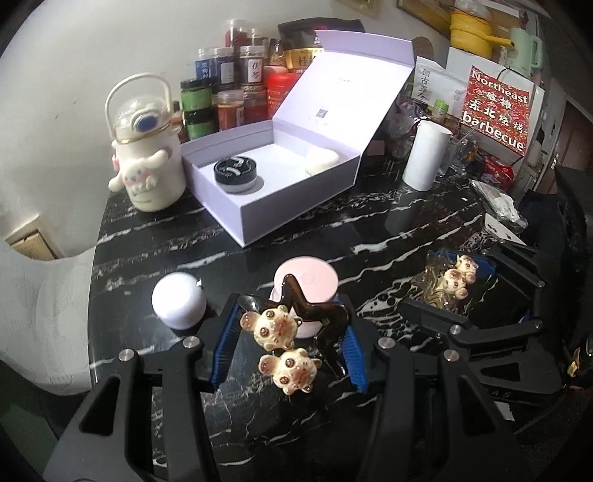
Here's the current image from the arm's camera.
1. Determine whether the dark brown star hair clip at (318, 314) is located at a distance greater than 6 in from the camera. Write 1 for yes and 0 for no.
0
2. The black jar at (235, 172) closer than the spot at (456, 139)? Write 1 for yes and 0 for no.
1
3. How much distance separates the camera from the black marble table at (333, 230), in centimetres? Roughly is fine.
Its depth is about 29 cm.
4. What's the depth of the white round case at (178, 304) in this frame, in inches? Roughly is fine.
7 in from the camera.
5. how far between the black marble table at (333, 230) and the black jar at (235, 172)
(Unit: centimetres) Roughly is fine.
Just about 16 cm.
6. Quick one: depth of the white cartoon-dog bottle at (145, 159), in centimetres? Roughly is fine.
I'd estimate 22 cm.
